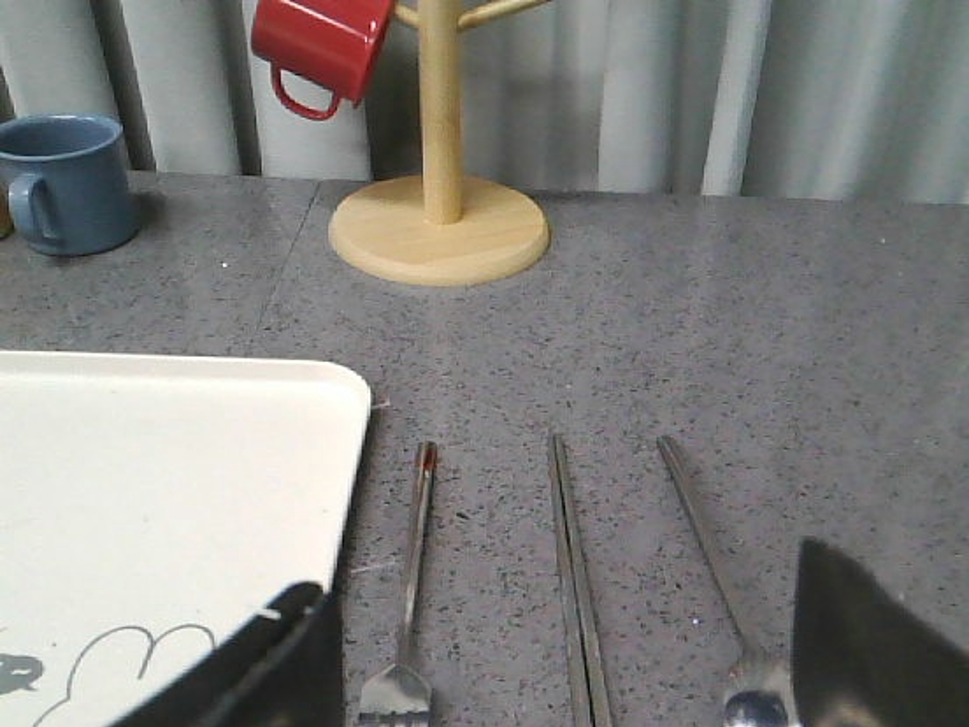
### Quick one: lateral offset from the jaws to the spoon seen at (x=729, y=606)? I need it in cm. Digits only. Count right as positive.
+6.6

### Quick one: lateral offset from the jaws to the fork seen at (x=406, y=652)? I need it in cm. Digits only. Count right as positive.
-6.1

### Along the gripper's forward direction, how far do the fingertips have left to the fork seen at (x=406, y=652)? I need it in cm. Digits only.
17.5

### How far off is the spoon seen at (x=729, y=606) from whoever took this picture? I need it in cm. Digits only.
35.1

